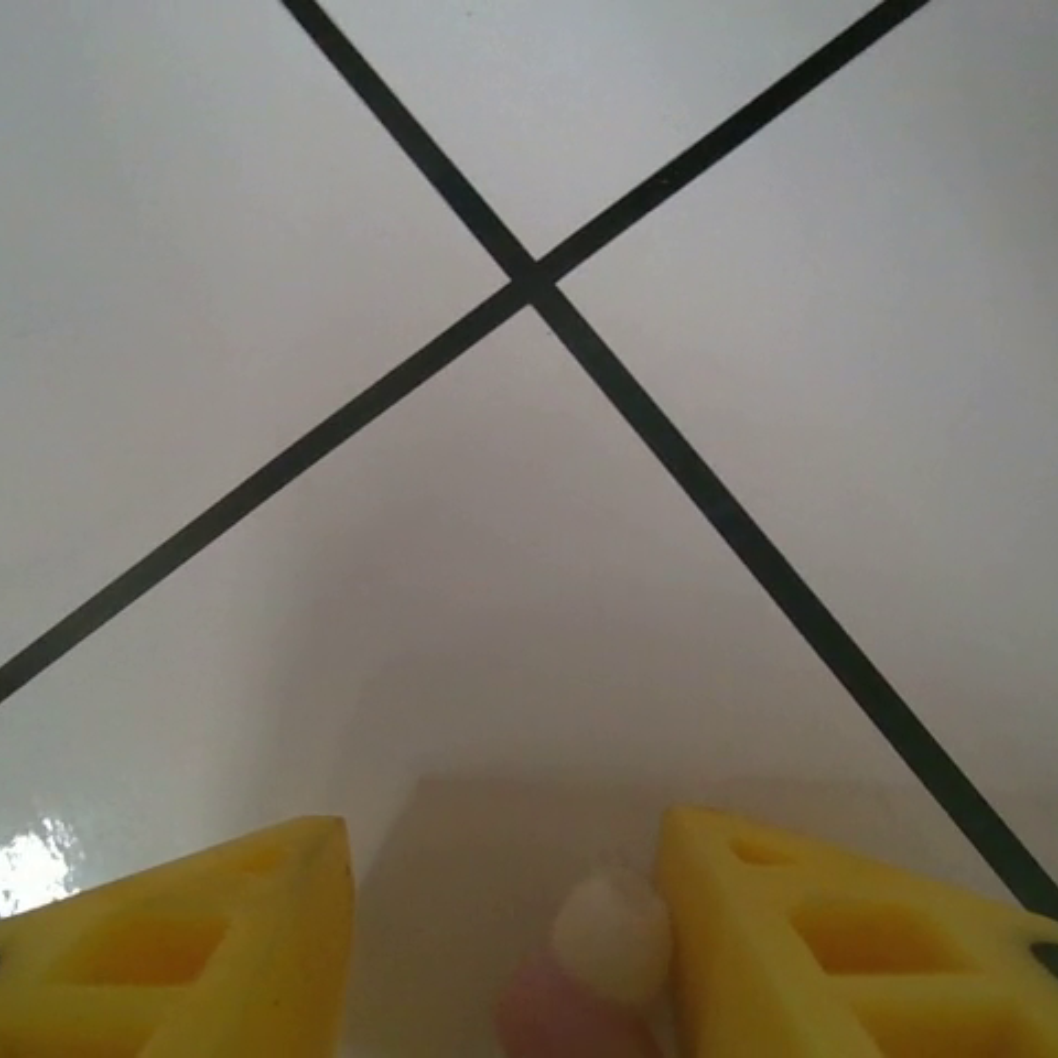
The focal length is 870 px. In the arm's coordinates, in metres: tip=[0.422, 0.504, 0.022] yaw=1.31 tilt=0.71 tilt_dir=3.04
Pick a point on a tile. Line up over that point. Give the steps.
Tile: pixel (106, 243)
Going straight down, the gripper lands at: (509, 855)
Gap right in the picture ≈ -0.053 m
Gap up in the picture ≈ 0.080 m
Picture right, in the arm's axes = (cos(yaw), sin(yaw)) = (cos(1.31), sin(1.31)) = (0.258, 0.966)
Picture up, in the arm's axes = (-sin(yaw), cos(yaw)) = (-0.966, 0.258)
Move = gap right × picture right + gap up × picture up = -0.053 × (0.258, 0.966) + 0.080 × (-0.966, 0.258) = (-0.091, -0.031) m
New position = tip + move = (0.422, 0.504) + (-0.091, -0.031) = (0.331, 0.473) m
Distance to move = √((-0.091)² + (-0.031)²) = 0.096 m
Already lined up (within 0.02 m)? 0.096 ≥ 0.02, so no
